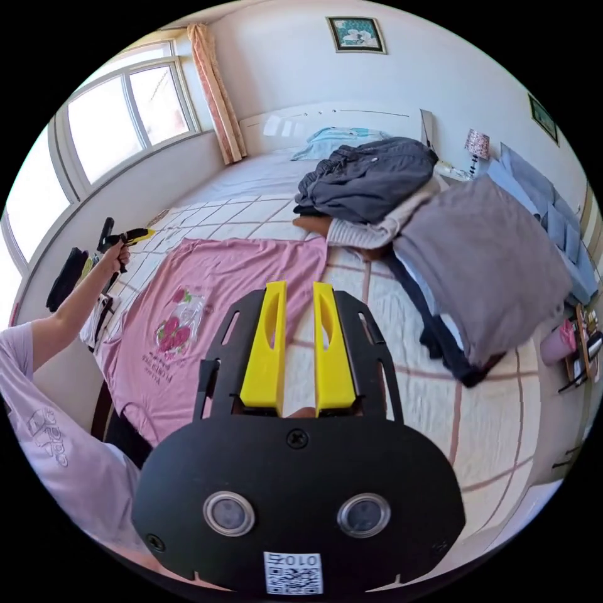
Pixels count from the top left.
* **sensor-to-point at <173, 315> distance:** 38.6 cm
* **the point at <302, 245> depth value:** 44.7 cm
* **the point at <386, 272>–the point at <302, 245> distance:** 22.2 cm
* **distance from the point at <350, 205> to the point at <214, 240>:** 46.0 cm
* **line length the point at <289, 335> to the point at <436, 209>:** 35.2 cm
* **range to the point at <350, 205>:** 30.9 cm
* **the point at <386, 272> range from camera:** 37.2 cm
